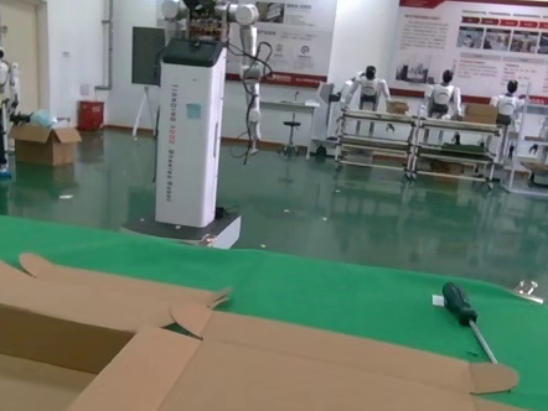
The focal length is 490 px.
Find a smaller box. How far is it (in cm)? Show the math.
Location: (40, 145)
Opposite edges: (16, 144), (76, 147)
Apparent size = √((76 - 16)² + (147 - 144)²) = 60 px
Actual size ≈ 64.2 cm
Depth = focal length · actual size / apparent size = 490 · 64.2 / 60 = 524.3 cm
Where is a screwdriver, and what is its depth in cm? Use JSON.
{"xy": [456, 302], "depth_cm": 64.6}
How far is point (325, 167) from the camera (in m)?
6.09
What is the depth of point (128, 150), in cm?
646.3
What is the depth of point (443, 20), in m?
6.20
